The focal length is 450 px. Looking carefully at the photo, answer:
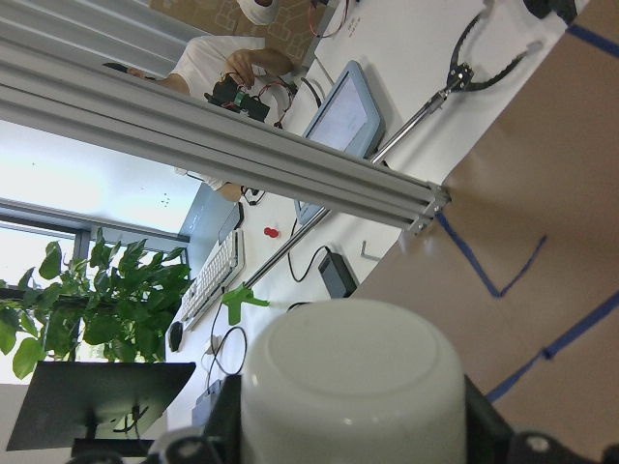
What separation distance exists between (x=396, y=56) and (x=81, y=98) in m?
0.65

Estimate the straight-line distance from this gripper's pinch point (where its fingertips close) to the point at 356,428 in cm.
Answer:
6.8

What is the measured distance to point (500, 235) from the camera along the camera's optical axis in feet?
1.60

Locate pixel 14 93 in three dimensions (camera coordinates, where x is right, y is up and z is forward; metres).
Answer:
(-0.224, 0.105, 0.337)

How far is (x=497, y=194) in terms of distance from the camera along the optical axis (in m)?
0.51

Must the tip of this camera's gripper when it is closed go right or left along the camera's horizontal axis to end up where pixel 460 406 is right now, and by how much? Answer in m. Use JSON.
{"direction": "right", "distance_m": 0.025}

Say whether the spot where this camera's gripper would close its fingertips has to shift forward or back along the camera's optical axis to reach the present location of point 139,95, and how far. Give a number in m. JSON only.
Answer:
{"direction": "forward", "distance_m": 0.215}

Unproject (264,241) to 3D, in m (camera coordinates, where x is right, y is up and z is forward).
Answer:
(-0.112, -0.022, 1.076)

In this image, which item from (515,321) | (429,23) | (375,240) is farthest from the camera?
(429,23)

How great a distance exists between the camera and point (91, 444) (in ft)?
3.50

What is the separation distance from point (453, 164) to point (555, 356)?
1.041 ft

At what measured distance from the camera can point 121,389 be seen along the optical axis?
99.2 centimetres

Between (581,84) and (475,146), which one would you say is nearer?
(581,84)

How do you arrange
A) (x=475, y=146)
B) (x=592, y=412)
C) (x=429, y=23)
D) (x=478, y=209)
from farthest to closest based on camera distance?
(x=429, y=23) → (x=475, y=146) → (x=478, y=209) → (x=592, y=412)

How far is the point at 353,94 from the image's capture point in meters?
0.90

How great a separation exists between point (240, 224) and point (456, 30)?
723 mm

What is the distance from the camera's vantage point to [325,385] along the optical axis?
0.335ft

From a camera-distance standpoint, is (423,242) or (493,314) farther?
(423,242)

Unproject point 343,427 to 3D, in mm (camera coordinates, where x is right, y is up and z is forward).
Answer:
(7, -41, 94)

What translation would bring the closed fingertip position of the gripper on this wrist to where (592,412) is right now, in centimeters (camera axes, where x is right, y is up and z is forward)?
(21.8, -9.0, 20.6)

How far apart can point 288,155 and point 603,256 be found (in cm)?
30.0

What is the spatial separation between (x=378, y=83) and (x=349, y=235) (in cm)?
30.8

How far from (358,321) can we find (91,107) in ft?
1.07

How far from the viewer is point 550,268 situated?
1.414 feet

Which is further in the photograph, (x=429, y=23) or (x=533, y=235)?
(x=429, y=23)

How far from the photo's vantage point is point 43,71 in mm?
339

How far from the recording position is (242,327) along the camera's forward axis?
3.394ft
